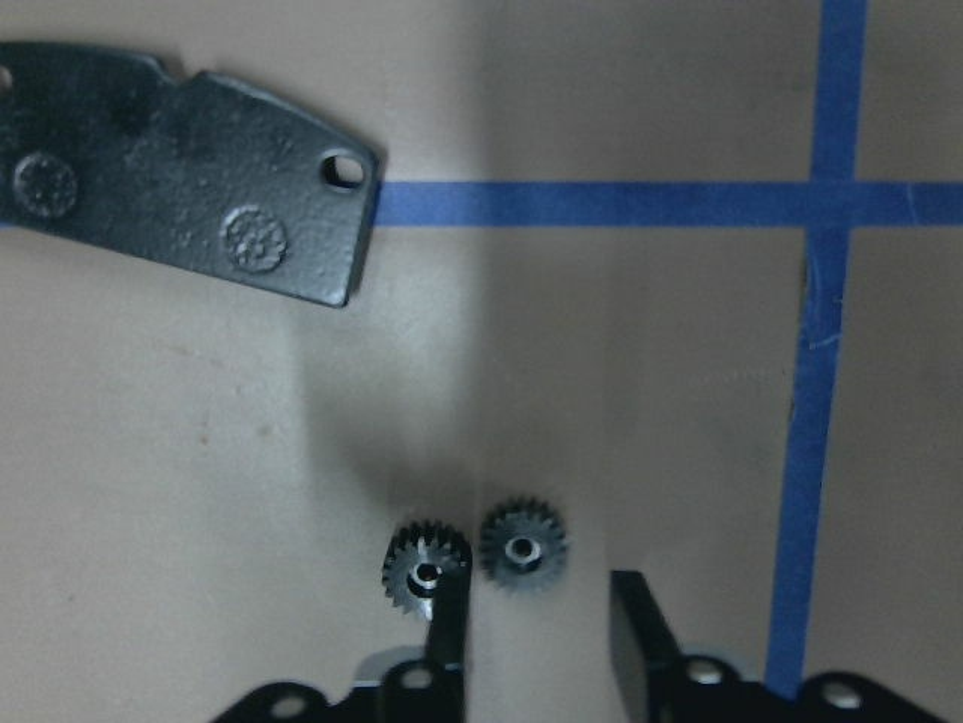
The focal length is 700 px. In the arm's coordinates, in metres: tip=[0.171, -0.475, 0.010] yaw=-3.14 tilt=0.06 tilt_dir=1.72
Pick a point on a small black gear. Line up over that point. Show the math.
Small black gear: at (522, 533)
Where the gripper would land: (534, 581)
Offset right in the image ≈ -0.003 m
Offset up in the image ≈ 0.013 m
Image right, in the arm's axes = (cos(yaw), sin(yaw)) = (cos(-3.14), sin(-3.14)) = (-1.000, -0.002)
Image up, in the arm's axes = (-sin(yaw), cos(yaw)) = (0.002, -1.000)
Move = offset right × image right + offset up × image up = -0.003 × (-1.000, -0.002) + 0.013 × (0.002, -1.000) = (0.003, -0.013) m
New position = tip + move = (0.171, -0.475) + (0.003, -0.013) = (0.174, -0.488) m
Distance to move = √(0.003² + (-0.013)²) = 0.013 m
Lined up to begin with (within 0.02 m)? 0.013 < 0.02, so yes
